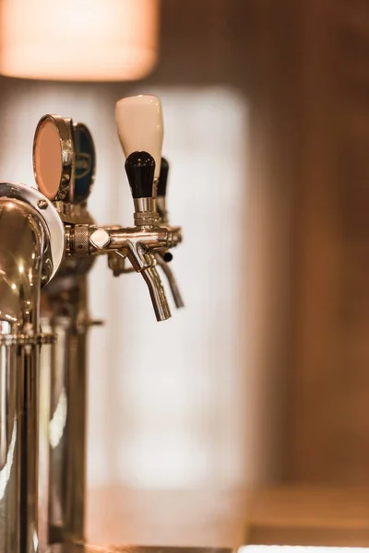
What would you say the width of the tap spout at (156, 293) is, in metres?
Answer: Approximately 0.014 m
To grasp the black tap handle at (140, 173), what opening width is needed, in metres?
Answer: Approximately 0.028 m
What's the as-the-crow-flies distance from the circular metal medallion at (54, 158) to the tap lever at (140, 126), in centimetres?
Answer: Approximately 11.5 cm
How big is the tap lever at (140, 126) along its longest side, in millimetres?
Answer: Approximately 104 mm
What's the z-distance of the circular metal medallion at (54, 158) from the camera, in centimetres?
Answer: Approximately 137.6 cm
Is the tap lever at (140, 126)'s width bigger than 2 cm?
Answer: Yep
